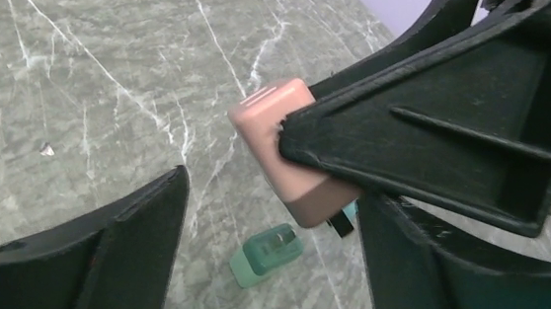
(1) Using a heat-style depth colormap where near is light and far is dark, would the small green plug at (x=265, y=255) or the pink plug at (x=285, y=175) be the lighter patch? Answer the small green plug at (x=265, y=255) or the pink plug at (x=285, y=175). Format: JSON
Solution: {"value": "the pink plug"}
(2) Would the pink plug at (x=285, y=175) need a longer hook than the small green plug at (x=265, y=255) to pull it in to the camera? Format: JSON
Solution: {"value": "no"}
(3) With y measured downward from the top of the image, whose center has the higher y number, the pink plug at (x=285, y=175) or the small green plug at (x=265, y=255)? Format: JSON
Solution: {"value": "the small green plug"}
